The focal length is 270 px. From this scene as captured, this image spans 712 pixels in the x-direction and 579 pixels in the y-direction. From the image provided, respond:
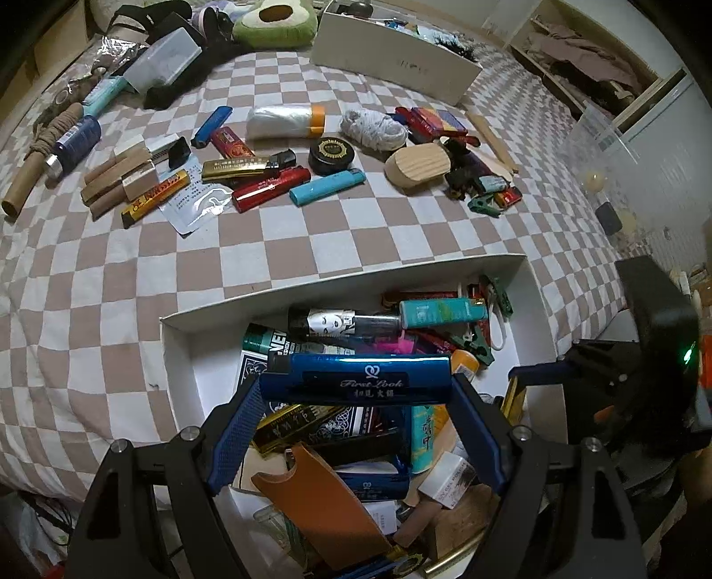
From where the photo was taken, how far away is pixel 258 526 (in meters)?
0.15

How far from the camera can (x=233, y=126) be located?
0.26 m

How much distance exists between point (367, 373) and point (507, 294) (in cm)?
22.9

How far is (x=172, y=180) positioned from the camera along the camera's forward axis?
0.660ft

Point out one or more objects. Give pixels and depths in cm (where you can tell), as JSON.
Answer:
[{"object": "wooden block", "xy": [418, 166], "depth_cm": 27.3}, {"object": "round black tin", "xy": [331, 153], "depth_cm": 25.7}, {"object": "teal lighter", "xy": [440, 310], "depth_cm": 21.1}, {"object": "avocado cushion", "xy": [272, 20]}, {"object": "white box", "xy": [178, 339], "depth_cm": 15.7}, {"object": "red lighter", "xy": [272, 189], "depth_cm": 23.6}]

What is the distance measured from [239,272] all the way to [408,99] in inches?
16.44

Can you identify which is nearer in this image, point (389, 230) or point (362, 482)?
point (362, 482)

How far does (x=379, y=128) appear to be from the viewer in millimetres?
265

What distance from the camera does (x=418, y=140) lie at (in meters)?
0.32

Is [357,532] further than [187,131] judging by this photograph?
No

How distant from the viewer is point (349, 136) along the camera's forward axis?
11.34 inches

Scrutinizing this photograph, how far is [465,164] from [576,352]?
28.5cm

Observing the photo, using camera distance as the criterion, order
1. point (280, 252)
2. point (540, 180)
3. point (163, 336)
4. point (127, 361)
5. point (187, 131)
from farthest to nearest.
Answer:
point (540, 180) → point (187, 131) → point (280, 252) → point (127, 361) → point (163, 336)

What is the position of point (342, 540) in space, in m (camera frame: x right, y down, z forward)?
(-0.007, 0.156, 0.131)

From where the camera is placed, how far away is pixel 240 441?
0.267 feet

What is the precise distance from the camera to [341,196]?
262 mm

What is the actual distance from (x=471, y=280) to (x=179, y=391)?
10.68 inches

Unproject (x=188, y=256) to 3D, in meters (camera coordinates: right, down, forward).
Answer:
(-0.139, -0.041, 0.199)
